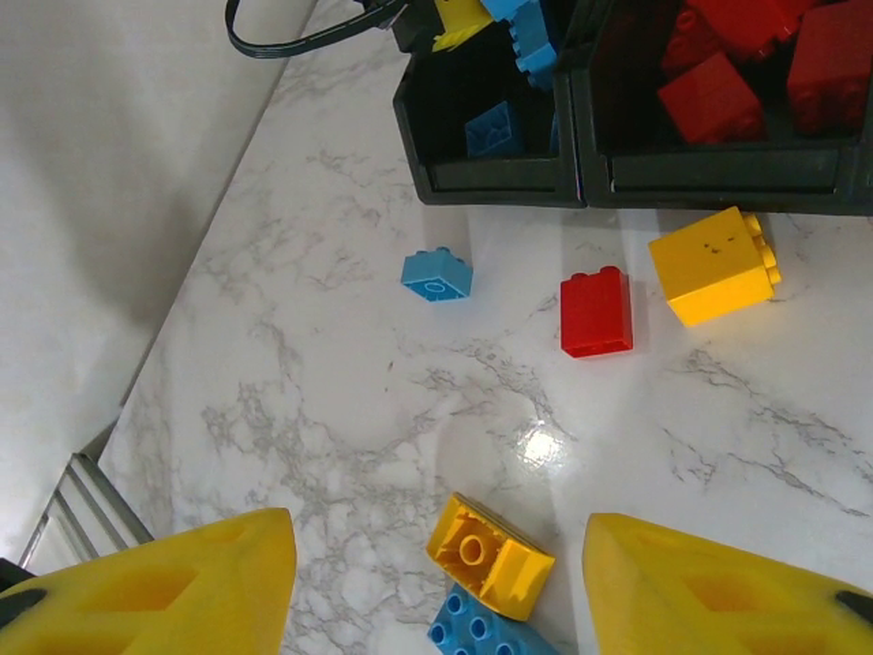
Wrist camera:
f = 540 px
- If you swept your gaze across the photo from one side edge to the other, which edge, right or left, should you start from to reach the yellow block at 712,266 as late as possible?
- left
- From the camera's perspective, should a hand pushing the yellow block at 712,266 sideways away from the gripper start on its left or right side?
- left
